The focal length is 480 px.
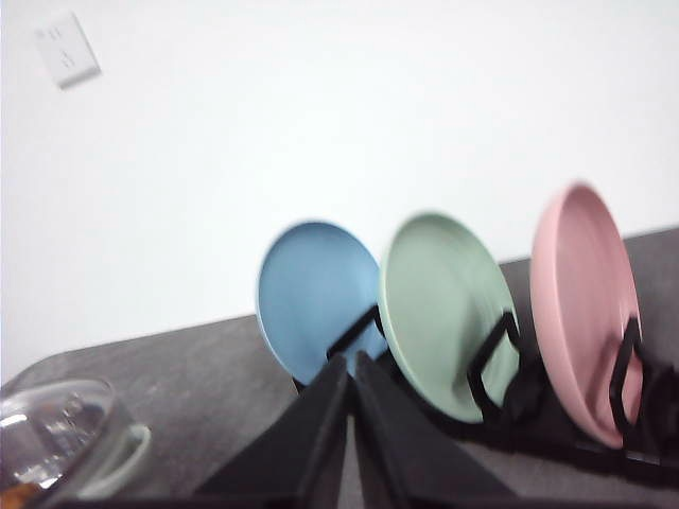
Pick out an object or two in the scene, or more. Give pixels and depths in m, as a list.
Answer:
- green plate [446, 318]: 0.483 m
- pink plate [584, 308]: 0.418 m
- blue plate [313, 297]: 0.576 m

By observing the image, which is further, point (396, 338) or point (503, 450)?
point (503, 450)

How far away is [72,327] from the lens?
0.988m

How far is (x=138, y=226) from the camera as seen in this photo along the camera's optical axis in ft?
2.857

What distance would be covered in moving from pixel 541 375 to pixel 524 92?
15.62 inches

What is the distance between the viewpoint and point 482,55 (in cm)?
66.3

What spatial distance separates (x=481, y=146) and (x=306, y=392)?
665 millimetres

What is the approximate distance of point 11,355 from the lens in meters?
1.039

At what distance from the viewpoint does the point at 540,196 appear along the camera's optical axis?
2.351ft

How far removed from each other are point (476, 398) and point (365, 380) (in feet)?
1.142

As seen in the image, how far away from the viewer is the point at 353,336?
1.820ft

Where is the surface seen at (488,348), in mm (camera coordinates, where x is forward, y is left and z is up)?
(444, -129, -88)

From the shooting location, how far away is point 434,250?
19.56 inches

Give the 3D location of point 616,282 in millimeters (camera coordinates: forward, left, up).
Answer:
(454, -252, -28)

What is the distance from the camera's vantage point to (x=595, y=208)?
1.389 ft

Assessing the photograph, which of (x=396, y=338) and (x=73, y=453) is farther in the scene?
(x=73, y=453)

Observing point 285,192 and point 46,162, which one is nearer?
point 285,192

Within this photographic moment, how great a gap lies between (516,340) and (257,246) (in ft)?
1.618
